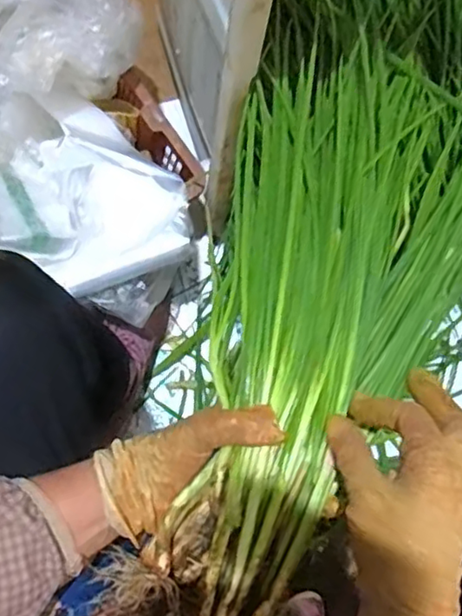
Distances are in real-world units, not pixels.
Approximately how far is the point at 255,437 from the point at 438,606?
0.406 ft

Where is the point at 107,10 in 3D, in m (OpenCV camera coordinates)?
(-0.139, -0.333, 0.659)

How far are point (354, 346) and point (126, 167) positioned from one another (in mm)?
348

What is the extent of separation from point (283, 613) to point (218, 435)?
0.815 ft

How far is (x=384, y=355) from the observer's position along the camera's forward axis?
436mm

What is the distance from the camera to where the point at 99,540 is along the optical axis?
1.285 ft

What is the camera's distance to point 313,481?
1.311 ft

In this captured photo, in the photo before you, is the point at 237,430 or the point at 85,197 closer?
the point at 237,430

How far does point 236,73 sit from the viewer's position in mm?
497

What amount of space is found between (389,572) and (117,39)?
56.5 centimetres

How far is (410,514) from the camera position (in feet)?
1.135

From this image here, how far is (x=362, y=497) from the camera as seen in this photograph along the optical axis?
359mm

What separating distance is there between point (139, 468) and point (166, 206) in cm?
33.4

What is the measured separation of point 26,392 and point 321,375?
0.194 m

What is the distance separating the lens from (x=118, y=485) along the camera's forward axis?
393mm

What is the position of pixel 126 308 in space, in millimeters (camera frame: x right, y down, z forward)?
(-118, -1, 680)

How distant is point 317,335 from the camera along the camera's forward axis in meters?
0.423

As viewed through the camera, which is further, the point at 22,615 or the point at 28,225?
the point at 28,225

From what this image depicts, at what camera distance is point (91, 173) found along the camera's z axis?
0.632 m

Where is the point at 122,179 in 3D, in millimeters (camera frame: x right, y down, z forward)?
(-117, -139, 645)
